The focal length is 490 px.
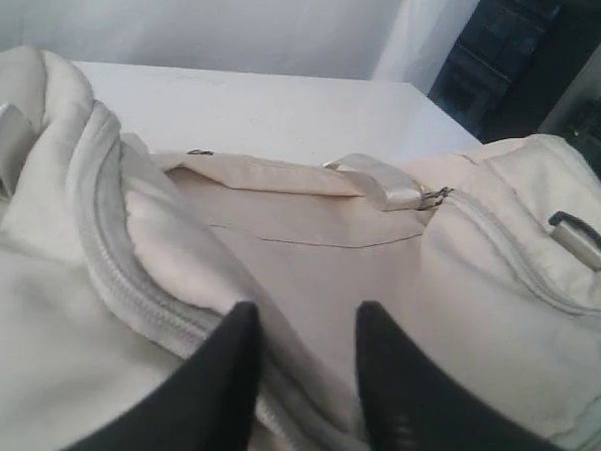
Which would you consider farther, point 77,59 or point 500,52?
point 500,52

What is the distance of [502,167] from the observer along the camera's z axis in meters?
0.40

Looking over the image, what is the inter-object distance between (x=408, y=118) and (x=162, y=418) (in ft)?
2.52

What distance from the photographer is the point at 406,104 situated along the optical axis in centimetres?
84.2

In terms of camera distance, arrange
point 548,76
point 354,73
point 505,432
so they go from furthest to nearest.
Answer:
point 548,76 → point 354,73 → point 505,432

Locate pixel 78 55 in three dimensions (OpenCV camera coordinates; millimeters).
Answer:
(-312, -238, 693)

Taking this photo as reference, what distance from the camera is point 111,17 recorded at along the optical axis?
679mm

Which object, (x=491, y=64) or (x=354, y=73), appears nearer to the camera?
(x=354, y=73)

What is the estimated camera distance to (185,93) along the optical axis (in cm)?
62.2

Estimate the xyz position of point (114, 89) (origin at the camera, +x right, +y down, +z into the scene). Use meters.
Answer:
(-0.218, -0.160, 0.581)

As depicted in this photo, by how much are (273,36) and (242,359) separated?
80.2 cm

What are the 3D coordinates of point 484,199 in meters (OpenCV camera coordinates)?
(0.145, -0.021, 0.391)

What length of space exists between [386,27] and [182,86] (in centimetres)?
48.3

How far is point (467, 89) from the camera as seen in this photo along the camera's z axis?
7.671 feet

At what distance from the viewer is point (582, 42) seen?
195.1 cm

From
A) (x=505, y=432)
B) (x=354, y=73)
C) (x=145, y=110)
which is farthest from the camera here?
(x=354, y=73)

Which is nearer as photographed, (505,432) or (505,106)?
(505,432)

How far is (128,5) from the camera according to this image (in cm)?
67.8

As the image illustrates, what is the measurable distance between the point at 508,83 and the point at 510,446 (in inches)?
94.43

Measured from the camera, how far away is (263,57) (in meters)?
0.84

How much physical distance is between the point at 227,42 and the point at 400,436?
2.593ft

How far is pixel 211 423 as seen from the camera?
0.235 ft

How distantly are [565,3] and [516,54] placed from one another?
260 mm
